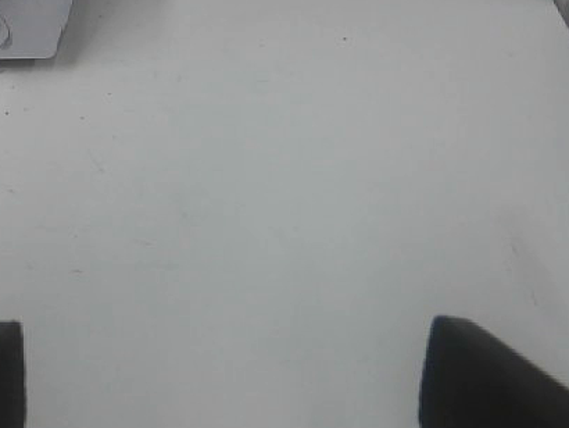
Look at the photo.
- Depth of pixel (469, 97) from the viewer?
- 20.5 in.
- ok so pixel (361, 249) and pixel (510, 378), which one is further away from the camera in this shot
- Pixel (361, 249).
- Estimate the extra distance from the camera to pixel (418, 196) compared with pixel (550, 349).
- 2.5 in.
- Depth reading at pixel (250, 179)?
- 18.1 in.
